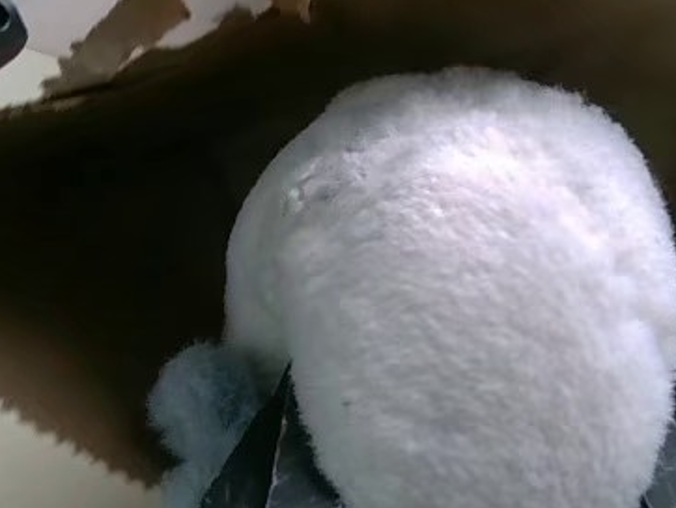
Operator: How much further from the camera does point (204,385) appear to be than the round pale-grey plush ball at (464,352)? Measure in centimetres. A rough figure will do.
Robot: 3 centimeters
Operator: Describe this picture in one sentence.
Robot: A close-up shows a fluffy, rounded white object at the tips of dark gripper fingers, with a smaller bluish-grey fuzzy piece beside it and a brown, jagged-edged surface behind.
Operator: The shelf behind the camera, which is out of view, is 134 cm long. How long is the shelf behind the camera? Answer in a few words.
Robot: 134 cm
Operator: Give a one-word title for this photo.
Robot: Fluffy
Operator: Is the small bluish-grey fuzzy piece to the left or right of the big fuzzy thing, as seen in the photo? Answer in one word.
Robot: Left
